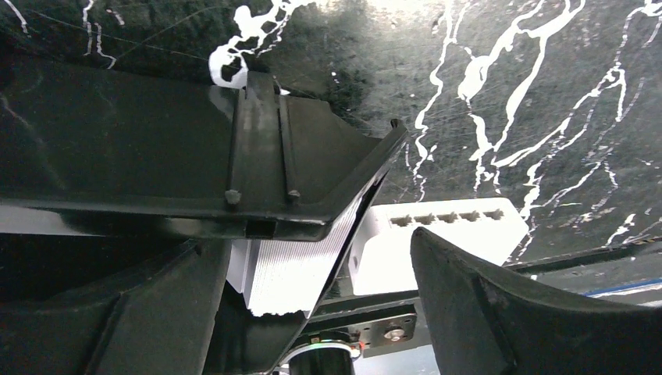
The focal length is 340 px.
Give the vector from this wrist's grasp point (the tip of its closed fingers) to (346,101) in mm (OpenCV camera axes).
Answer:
(12, -58, 1)

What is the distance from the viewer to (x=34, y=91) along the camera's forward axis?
10.1 centimetres

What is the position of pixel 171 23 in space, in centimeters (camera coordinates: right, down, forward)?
(-5.4, -5.9, 11.8)

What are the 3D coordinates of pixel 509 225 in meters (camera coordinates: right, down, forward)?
(0.112, 0.021, 0.204)

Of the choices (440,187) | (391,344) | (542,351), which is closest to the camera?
(542,351)

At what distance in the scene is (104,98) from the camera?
106 mm

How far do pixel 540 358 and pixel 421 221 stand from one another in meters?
0.144

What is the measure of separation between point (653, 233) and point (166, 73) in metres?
0.378

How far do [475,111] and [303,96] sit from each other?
0.085 meters

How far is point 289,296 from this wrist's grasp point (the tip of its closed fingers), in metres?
0.035

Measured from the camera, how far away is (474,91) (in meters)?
0.156

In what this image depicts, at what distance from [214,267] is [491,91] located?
0.475ft

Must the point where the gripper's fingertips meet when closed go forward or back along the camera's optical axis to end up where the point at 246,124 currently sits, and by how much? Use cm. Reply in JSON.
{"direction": "back", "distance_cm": 4.0}

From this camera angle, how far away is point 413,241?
0.144 metres

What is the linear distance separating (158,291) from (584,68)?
19.6 centimetres

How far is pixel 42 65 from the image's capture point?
0.376ft

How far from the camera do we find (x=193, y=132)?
10.3 cm

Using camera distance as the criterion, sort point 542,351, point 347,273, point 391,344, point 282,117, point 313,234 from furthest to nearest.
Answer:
point 391,344, point 347,273, point 282,117, point 313,234, point 542,351

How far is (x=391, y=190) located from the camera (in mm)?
196

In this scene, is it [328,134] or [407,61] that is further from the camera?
[407,61]

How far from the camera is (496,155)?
188mm

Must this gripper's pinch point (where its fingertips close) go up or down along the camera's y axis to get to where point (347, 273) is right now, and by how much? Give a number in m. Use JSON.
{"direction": "down", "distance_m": 0.046}

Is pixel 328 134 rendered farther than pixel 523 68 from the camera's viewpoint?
No

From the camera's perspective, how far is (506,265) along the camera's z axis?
0.284 metres

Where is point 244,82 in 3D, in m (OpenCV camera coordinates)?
(-0.033, -0.044, 0.138)

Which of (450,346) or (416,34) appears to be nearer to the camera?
(450,346)

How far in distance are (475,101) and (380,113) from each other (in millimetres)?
47
